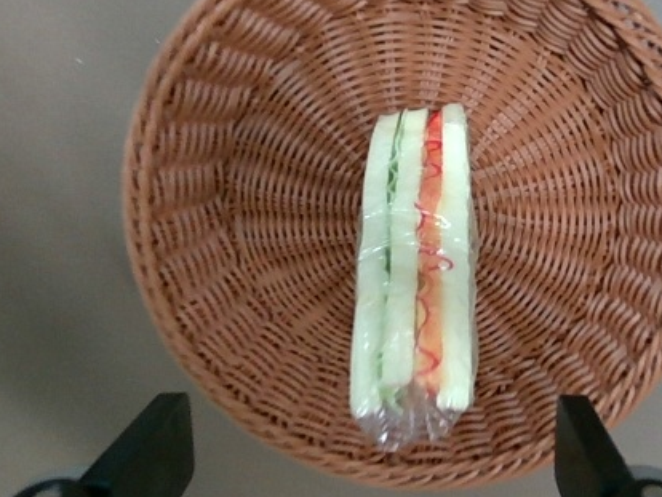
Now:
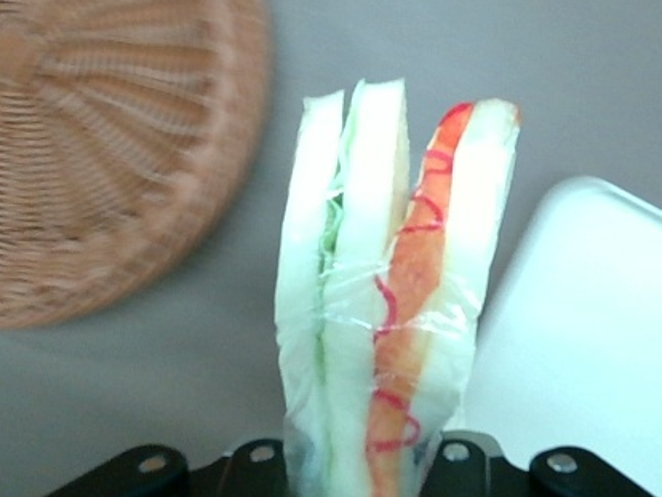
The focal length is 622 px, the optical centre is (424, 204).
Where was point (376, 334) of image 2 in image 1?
moved
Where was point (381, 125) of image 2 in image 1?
moved
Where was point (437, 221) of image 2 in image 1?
moved
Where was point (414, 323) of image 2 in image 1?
moved
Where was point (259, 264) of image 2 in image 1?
hidden
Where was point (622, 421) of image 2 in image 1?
out of view
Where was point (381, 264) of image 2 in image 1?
moved
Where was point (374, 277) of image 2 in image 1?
moved
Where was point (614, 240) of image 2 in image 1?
out of view
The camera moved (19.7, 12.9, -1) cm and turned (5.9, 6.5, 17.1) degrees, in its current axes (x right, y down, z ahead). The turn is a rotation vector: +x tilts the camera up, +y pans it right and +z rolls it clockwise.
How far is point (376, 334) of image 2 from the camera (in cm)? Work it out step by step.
In image 1: it moved, so can't triangulate
Estimated depth ≈ 11.4 cm
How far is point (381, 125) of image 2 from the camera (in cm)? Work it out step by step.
In image 1: it moved, so can't triangulate
Estimated depth ≈ 12.5 cm
